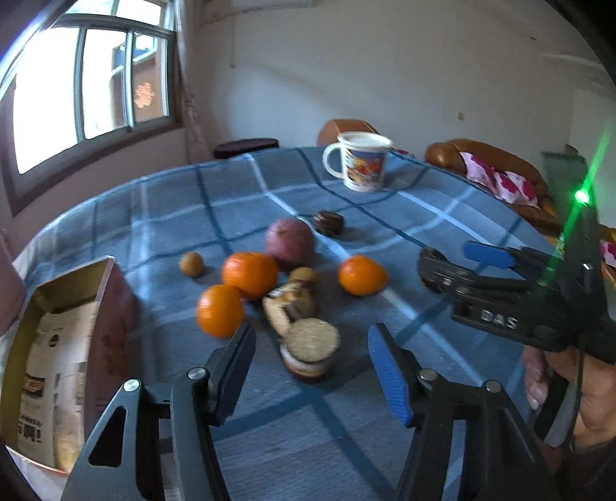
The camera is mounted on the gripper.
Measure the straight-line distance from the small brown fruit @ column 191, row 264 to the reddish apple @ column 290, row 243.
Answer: 10.1 cm
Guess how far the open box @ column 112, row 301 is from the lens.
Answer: 14.3 cm
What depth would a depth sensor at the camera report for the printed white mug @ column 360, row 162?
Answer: 37.2 cm
